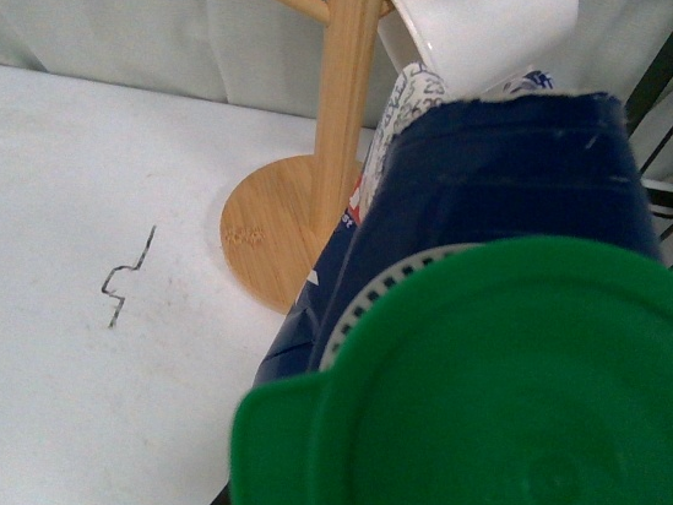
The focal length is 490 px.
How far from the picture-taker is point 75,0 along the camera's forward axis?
0.312 meters

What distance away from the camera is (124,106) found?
37.5cm

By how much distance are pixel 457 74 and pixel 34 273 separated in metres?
0.248

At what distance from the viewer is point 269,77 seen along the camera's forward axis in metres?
0.347

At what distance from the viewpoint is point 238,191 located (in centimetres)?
31.1

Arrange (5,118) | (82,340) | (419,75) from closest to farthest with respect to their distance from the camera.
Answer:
(419,75), (82,340), (5,118)

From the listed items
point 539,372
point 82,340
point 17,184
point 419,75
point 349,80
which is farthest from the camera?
point 17,184

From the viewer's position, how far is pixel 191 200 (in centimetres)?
32.1

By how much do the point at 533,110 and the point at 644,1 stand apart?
265 millimetres

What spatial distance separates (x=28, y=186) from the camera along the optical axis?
31.6 cm

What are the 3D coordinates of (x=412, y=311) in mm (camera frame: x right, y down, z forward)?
(8, 7, 55)

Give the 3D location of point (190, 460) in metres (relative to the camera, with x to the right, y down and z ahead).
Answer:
(-0.067, 0.095, 0.218)

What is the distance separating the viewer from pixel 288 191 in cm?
31.3

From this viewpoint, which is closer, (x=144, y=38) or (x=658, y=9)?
(x=658, y=9)

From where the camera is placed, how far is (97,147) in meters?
0.345

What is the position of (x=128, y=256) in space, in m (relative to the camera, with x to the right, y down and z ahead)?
(-0.124, 0.003, 0.288)

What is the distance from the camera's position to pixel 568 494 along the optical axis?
0.174 feet

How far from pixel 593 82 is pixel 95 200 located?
1.071 feet

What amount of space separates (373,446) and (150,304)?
9.41 inches

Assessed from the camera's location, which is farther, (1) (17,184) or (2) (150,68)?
(2) (150,68)

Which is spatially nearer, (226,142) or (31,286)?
(31,286)

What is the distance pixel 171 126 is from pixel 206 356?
0.637 ft

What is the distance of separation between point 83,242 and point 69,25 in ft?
0.513
